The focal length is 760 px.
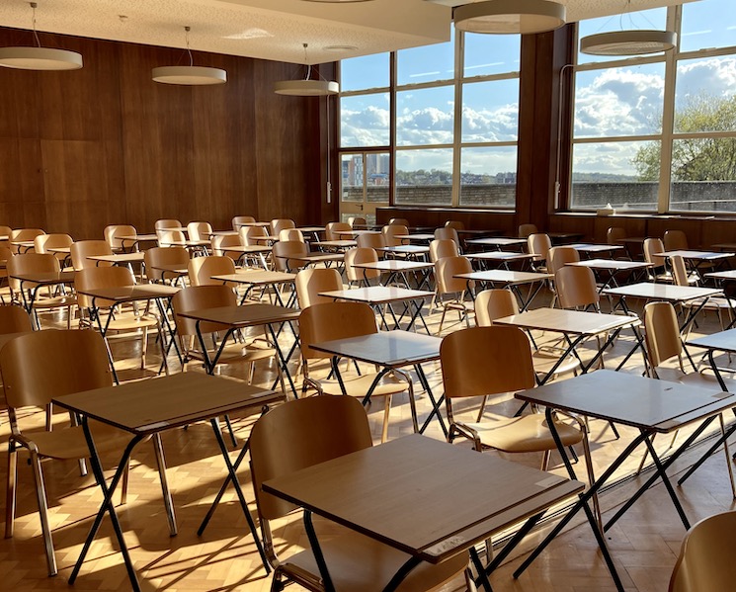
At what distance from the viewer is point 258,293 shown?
36.0 feet

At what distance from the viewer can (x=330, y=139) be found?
16.8 metres

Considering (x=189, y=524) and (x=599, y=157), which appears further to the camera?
(x=599, y=157)

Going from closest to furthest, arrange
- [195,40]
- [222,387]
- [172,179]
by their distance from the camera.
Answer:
1. [222,387]
2. [195,40]
3. [172,179]

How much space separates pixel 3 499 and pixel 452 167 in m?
11.8

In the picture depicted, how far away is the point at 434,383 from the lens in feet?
20.0

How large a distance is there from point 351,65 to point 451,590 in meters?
14.8

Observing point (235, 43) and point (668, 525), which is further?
point (235, 43)

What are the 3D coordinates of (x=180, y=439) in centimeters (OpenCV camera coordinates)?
(-118, 90, 478)

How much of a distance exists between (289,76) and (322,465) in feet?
49.7

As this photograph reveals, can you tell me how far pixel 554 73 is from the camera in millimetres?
12445

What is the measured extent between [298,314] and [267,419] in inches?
92.3

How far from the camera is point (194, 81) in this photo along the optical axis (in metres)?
11.3

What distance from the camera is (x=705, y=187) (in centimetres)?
1131

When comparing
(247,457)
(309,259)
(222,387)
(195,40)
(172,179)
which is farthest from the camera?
(172,179)

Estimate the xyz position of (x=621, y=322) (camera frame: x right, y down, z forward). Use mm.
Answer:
(1528, 160, 4590)

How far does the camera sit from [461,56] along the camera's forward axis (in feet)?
46.7

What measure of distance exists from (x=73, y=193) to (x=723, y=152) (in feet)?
34.8

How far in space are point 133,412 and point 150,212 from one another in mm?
12231

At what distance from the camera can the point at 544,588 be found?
300 centimetres

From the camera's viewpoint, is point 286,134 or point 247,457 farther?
point 286,134

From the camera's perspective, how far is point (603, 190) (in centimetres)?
1249

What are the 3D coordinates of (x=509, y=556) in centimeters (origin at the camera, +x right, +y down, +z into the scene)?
(60, 111, 323)
